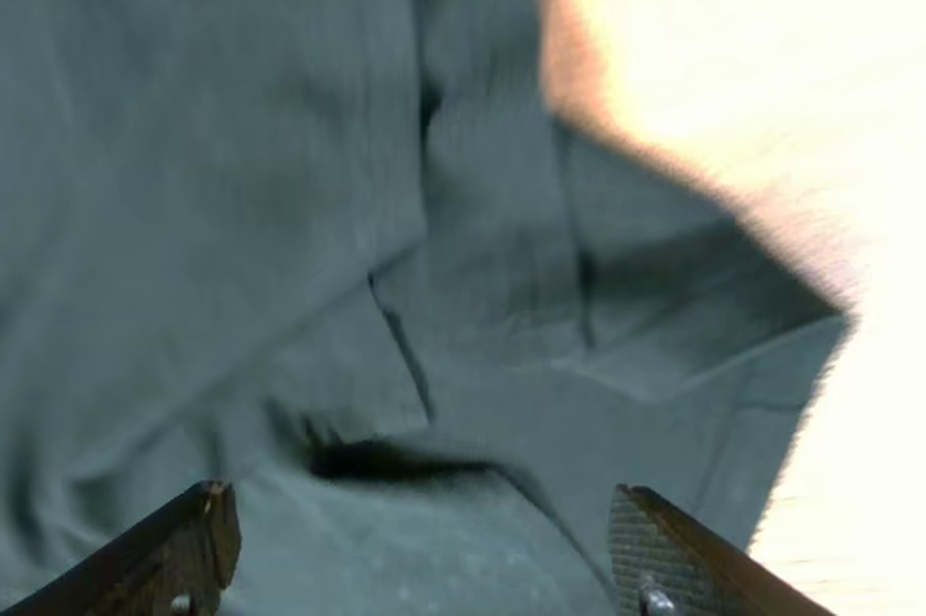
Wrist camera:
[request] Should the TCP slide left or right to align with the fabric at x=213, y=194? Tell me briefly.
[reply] Left, that's it.
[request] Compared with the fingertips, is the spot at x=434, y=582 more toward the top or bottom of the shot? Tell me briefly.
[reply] The spot at x=434, y=582 is closer to the bottom edge than the fingertips.
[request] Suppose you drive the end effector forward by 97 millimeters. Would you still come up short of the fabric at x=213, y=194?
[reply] yes
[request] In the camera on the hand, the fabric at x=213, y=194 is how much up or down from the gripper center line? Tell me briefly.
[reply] Roughly 9 millimeters up.
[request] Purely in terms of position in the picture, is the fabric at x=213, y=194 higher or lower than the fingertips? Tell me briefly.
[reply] The fabric at x=213, y=194 is higher in the picture.
